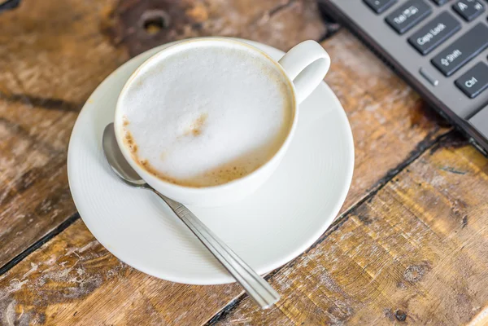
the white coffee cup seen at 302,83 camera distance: 38.1 cm
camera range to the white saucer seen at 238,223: 37.5 cm
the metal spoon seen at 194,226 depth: 36.8 cm
